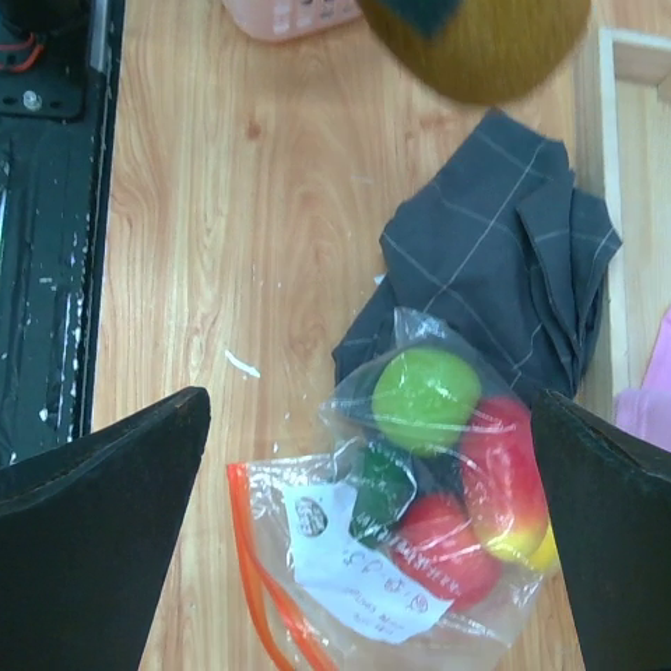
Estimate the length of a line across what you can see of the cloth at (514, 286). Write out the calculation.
Actual size ≈ 19.8 cm
Endpoints: (382, 232), (600, 321)
Size in the image = √((600 − 382)² + (321 − 232)²) = 235 px
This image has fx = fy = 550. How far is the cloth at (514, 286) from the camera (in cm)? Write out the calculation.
Depth = focal length × actual size ÷ size in the image = 550 × 19.8 ÷ 235 = 46.3 cm
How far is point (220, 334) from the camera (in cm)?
43.9
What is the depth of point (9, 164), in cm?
43.3
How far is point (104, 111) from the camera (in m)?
0.460
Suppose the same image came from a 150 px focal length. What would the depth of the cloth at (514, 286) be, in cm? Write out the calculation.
Depth = focal length × actual size ÷ size in the image = 150 × 19.8 ÷ 235 = 12.6 cm
